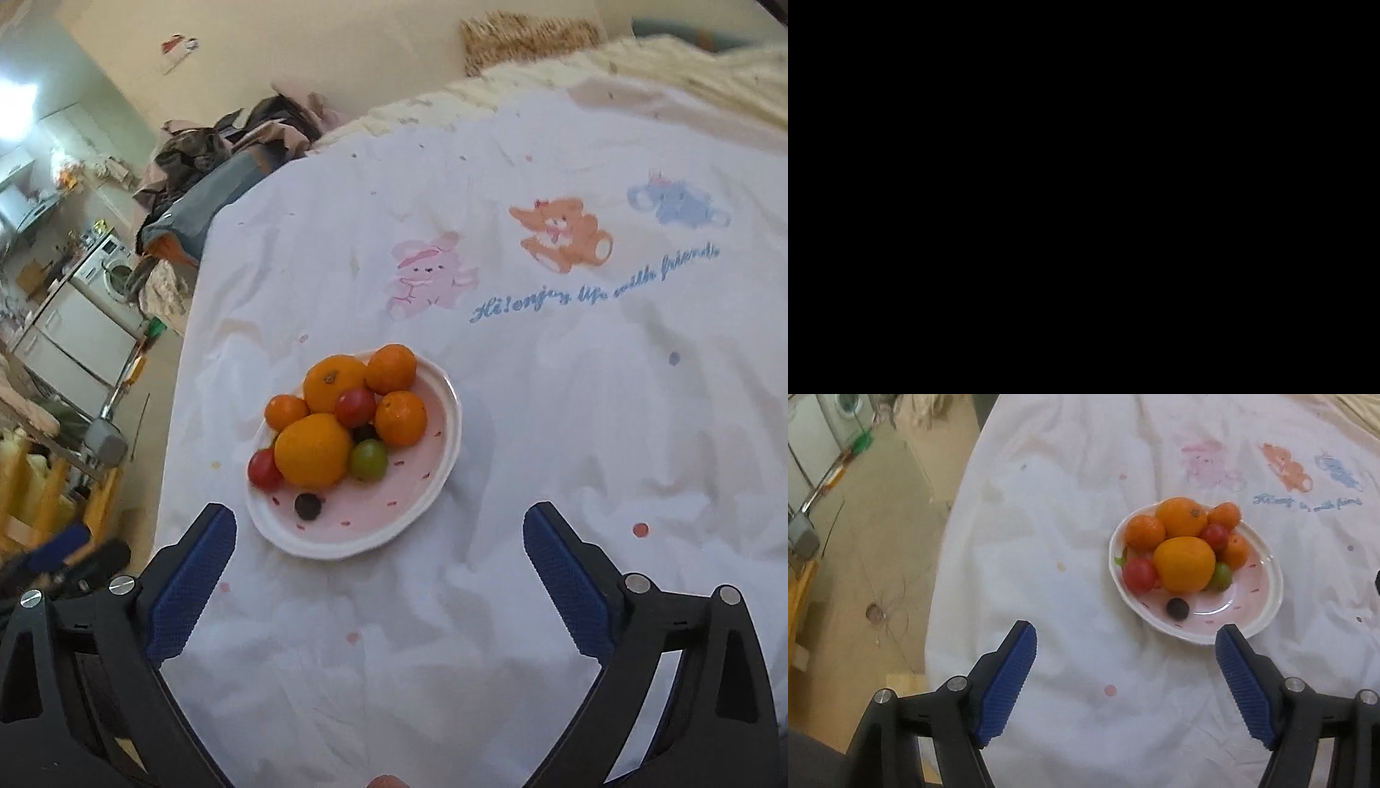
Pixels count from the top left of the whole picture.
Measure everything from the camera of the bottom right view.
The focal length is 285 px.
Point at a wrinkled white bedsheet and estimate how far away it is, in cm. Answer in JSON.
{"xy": [1123, 442], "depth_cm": 44.6}
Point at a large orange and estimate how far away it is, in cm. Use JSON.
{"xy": [1185, 565], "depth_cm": 26.2}
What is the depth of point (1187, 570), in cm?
26.2
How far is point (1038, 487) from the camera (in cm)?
34.9
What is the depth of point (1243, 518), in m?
0.367
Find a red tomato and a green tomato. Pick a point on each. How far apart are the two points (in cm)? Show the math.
Red tomato: pixel (1138, 574), depth ≈ 26.4 cm
Green tomato: pixel (1221, 576), depth ≈ 28.9 cm
Offset across the image ≈ 9.0 cm
Depth offset = 28.9 - 26.4 = 2.5 cm
Distance = √(offset across the image² + depth offset²) = √(9.0² + 2.5²) = 9.3 cm
